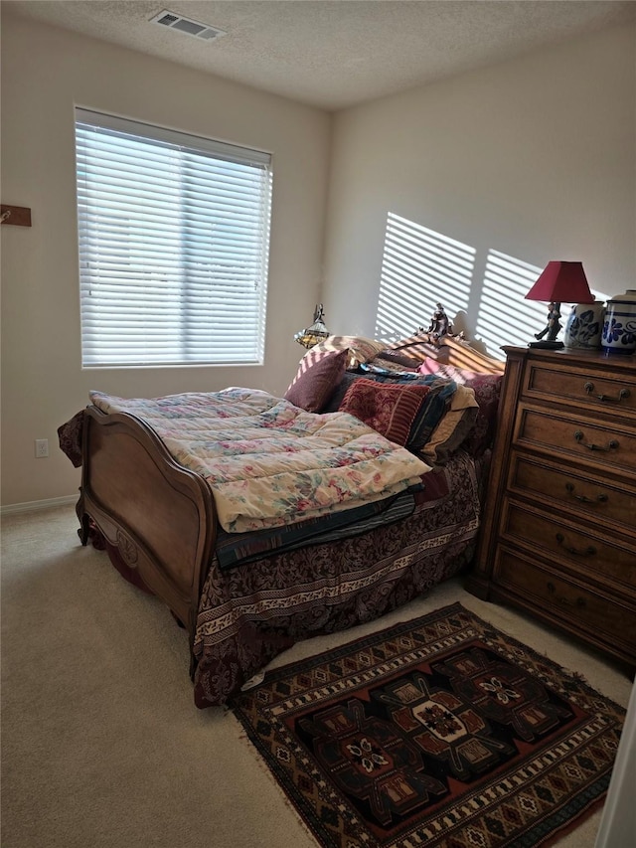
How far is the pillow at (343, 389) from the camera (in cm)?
319.9
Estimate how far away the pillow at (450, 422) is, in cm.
270.3
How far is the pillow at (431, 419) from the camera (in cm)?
268.2
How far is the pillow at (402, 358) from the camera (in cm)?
350.4
